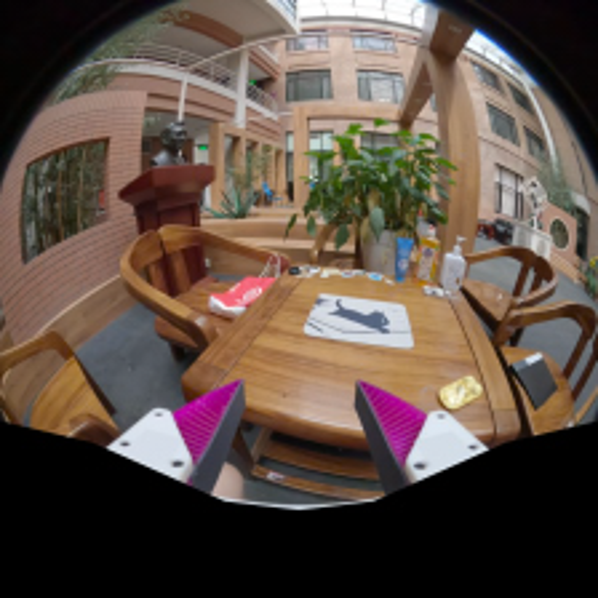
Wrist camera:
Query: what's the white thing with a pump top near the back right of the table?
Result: a pump bottle
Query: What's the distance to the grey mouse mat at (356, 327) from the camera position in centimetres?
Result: 54.9
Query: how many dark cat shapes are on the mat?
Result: there is one dark cat shape on the mat.
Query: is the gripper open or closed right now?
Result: the gripper is open.
